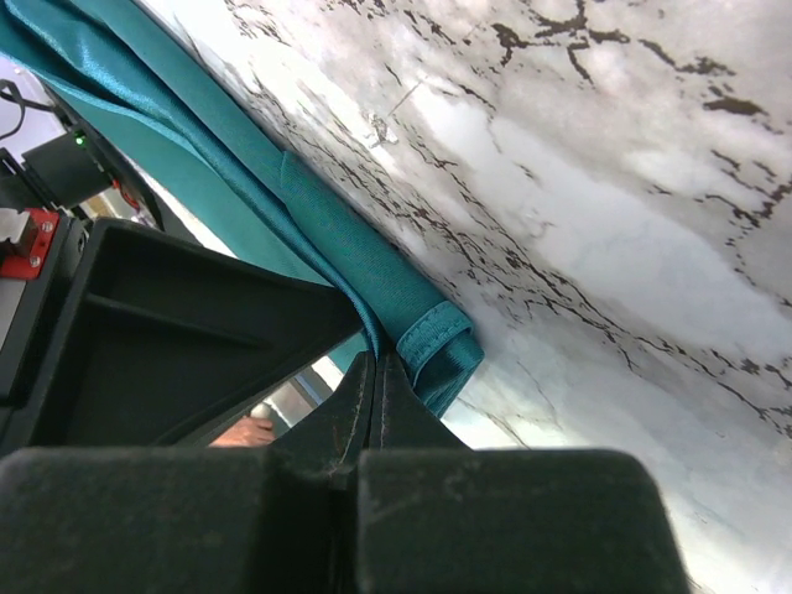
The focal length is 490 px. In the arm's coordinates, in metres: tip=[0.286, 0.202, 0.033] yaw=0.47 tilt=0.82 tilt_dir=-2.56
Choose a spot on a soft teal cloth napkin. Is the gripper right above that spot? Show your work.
Soft teal cloth napkin: pixel (103, 55)
Where the gripper would land: (425, 325)
Gap right in the image ≈ -0.137 m
Gap up in the image ≈ 0.045 m
Image right, in the arm's axes = (cos(yaw), sin(yaw)) = (cos(0.47), sin(0.47)) = (0.892, 0.453)
Image up, in the arm's axes = (-sin(yaw), cos(yaw)) = (-0.453, 0.892)
Move = gap right × image right + gap up × image up = -0.137 × (0.892, 0.453) + 0.045 × (-0.453, 0.892) = (-0.143, -0.022) m
New position = tip + move = (0.286, 0.202) + (-0.143, -0.022) = (0.143, 0.180) m
Length of the move = √((-0.143)² + (-0.022)²) = 0.145 m
Lined up (within 0.02 m)? 0.145 ≥ 0.02, so no
